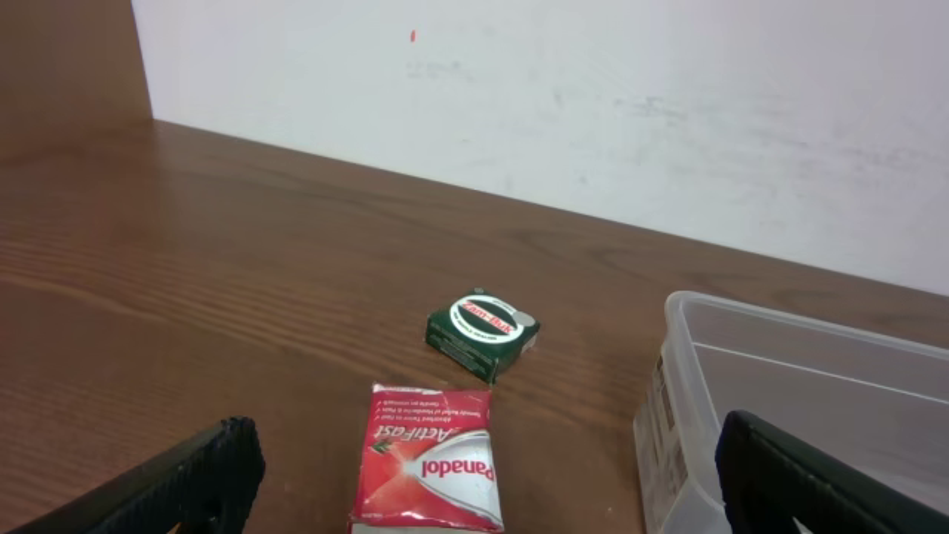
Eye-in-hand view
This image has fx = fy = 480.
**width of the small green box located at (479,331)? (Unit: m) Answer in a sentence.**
The estimated width of the small green box located at (479,331) is 0.062m.

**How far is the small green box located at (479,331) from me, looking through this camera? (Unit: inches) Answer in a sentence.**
Seen from the camera, the small green box located at (479,331) lies at a depth of 13.5in.

